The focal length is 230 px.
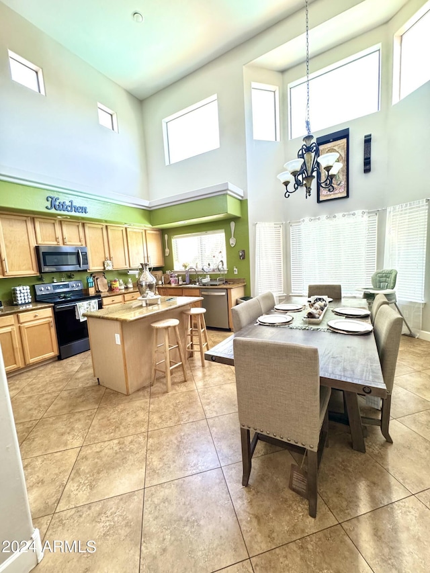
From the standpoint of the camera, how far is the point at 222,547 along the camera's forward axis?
1158 mm

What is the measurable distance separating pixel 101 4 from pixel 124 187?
8.82 feet

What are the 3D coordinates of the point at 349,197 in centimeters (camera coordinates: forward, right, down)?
(430, 250, -166)

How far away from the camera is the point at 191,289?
492 cm

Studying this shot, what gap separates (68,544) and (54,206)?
157 inches

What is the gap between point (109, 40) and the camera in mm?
4062

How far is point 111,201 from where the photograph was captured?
15.0ft

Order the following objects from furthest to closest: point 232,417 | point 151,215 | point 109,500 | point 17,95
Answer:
point 151,215 > point 17,95 > point 232,417 > point 109,500

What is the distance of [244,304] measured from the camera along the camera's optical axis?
2.26m

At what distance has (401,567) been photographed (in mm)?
1046

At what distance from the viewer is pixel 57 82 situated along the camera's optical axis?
4027 millimetres

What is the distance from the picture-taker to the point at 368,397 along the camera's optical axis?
7.24ft

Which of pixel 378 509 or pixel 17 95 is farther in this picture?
pixel 17 95

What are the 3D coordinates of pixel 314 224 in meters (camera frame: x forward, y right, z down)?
(4.62, 1.98, -1.24)

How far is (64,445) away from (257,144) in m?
5.45

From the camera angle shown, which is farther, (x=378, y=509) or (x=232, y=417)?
(x=232, y=417)

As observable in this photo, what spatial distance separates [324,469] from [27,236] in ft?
14.9

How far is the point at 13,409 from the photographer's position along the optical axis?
241cm

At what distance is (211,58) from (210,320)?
5.29 m

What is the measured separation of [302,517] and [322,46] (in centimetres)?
644

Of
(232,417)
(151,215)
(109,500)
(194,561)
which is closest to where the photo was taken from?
(194,561)

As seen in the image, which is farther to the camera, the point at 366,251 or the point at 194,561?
the point at 366,251

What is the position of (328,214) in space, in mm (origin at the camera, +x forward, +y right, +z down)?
(4496, 2201, -1398)
